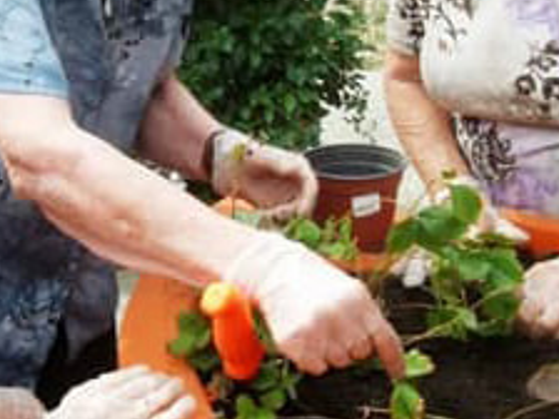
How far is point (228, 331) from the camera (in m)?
1.387
